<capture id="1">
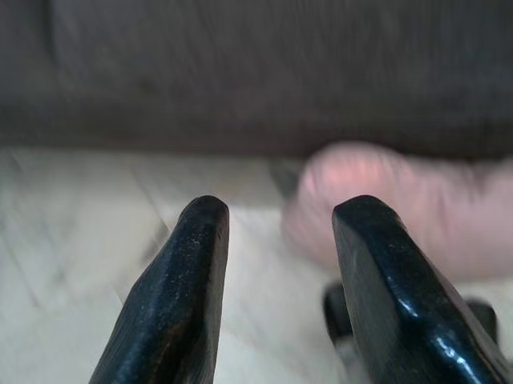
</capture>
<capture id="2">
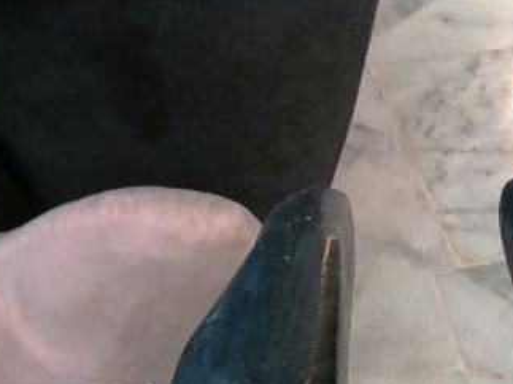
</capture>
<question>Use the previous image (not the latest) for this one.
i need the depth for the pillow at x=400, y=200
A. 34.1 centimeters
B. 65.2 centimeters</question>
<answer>A</answer>
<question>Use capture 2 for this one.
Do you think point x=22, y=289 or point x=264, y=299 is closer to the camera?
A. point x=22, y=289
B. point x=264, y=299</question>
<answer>B</answer>
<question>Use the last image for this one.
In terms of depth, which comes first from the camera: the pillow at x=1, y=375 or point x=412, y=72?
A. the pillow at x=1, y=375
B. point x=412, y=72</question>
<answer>A</answer>
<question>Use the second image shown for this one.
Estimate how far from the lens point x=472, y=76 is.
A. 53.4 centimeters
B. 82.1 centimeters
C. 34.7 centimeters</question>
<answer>B</answer>
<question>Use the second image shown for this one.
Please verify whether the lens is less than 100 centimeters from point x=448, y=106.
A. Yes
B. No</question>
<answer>A</answer>
